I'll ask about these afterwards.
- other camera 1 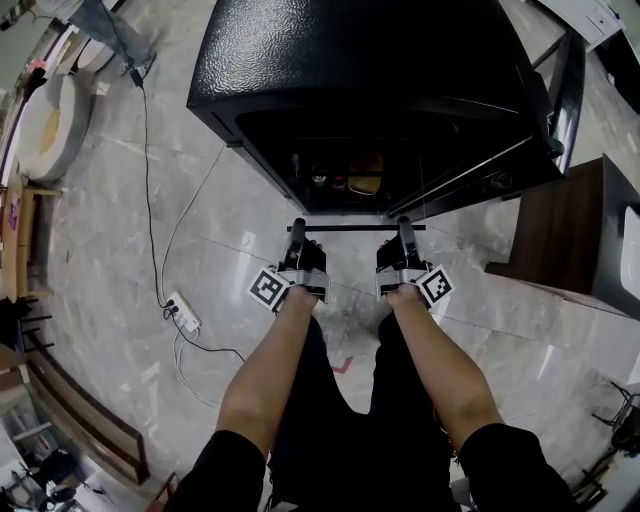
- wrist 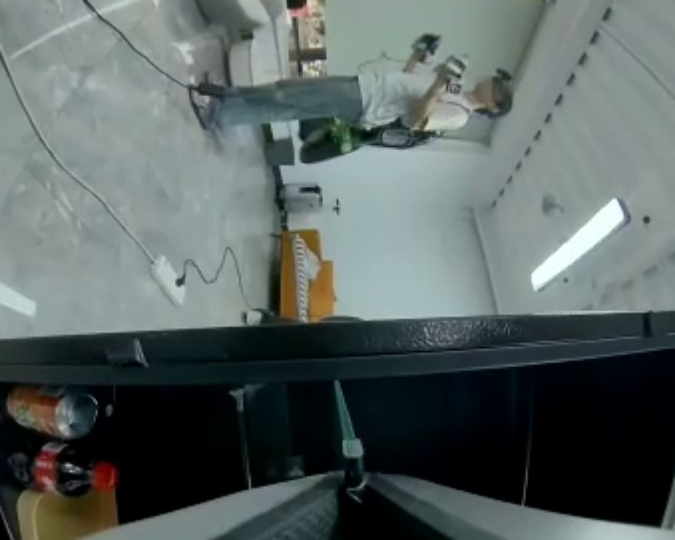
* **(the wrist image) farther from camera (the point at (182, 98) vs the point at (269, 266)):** point at (269, 266)
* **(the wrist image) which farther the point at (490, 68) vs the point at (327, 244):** point at (327, 244)
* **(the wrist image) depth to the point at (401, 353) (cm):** 17
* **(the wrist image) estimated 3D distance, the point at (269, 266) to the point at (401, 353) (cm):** 299
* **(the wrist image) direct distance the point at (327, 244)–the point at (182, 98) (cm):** 253
